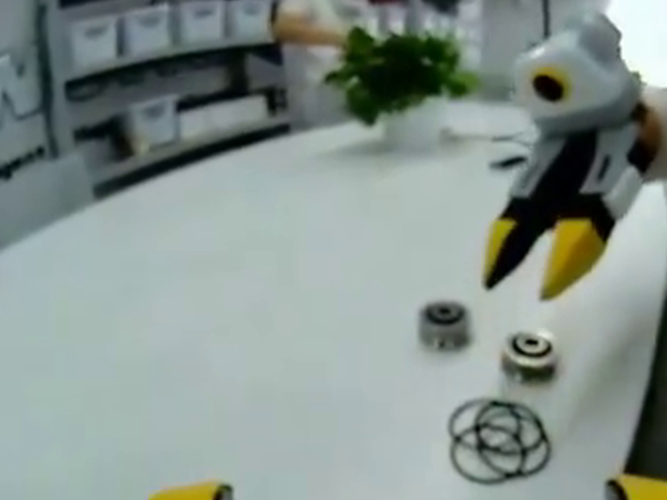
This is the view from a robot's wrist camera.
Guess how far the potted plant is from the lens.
~34.0 inches.
